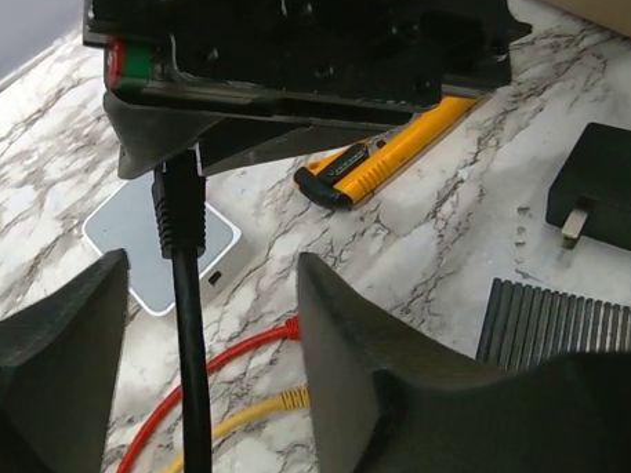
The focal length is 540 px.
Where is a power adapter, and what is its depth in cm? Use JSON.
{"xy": [610, 195], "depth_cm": 23.1}
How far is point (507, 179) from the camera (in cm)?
28.6
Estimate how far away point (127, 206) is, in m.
0.35
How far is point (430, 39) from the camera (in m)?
0.10
